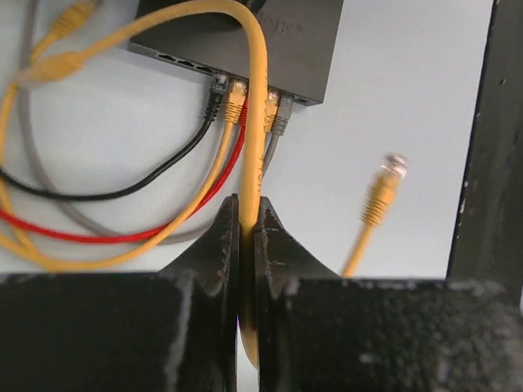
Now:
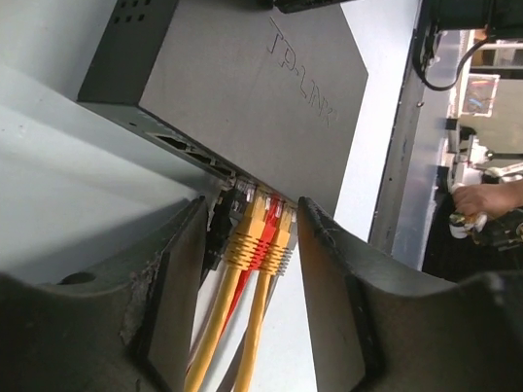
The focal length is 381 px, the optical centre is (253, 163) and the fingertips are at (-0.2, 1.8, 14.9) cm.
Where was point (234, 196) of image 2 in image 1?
[214, 81]
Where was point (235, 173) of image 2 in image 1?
[214, 70]
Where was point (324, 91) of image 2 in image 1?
[276, 15]
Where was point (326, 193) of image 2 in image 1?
[305, 80]
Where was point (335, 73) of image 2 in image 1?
[292, 4]
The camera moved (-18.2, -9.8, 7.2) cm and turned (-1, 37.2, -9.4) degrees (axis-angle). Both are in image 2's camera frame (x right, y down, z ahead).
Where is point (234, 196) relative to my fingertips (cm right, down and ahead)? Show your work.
Match in image 1: (214, 81)
Lens distortion: small
Corrected for the turn = (214, 81) rotated by (1, -37.2, 9.4) degrees = (-79, 12)
Parallax in x = -79 - 234 = -313 px
Pixels from centre = -79 - 253 = -332 px
Depth = (focal length * move right - pixels from centre * move ahead) / parallax = (381 * (-18.2) - (-332) * 7.2) / (-313) = (-6934.2 - (-2390.4)) / (-313) = -4543.8 / (-313) = 14.5 cm
Right of the camera = (x - centre x) * depth / focal length = (234 - 253) * 14.5 / 381 = -0.7 cm
Down from the camera = (y - centre y) * depth / focal length = (196 - 163) * 14.5 / 381 = 1.3 cm
Offset = (right, down, depth) - fingertips = (-0.7, 1.3, 14.5) - (-0.2, 1.8, 14.9) = (-0.5, -0.5, -0.4) cm
Between the fingers? yes
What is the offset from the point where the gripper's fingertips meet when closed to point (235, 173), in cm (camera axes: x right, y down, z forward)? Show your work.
Match in image 1: (214, 70)
Lens distortion: small
Corrected for the turn = (214, 70) rotated by (1, -37.2, 9.4) degrees = (-76, -3)
Parallax in x = -76 - 235 = -311 px
Pixels from centre = -76 - 253 = -329 px
Depth = (focal length * move right - pixels from centre * move ahead) / parallax = (381 * (-18.2) - (-329) * 7.2) / (-311) = (-6934.2 - (-2368.8)) / (-311) = -4565.4 / (-311) = 14.7 cm
Right of the camera = (x - centre x) * depth / focal length = (235 - 253) * 14.7 / 381 = -0.7 cm
Down from the camera = (y - centre y) * depth / focal length = (173 - 163) * 14.7 / 381 = 0.4 cm
Offset = (right, down, depth) - fingertips = (-0.7, 0.4, 14.7) - (-0.2, 1.8, 14.9) = (-0.5, -1.4, -0.2) cm
Between the fingers? maybe
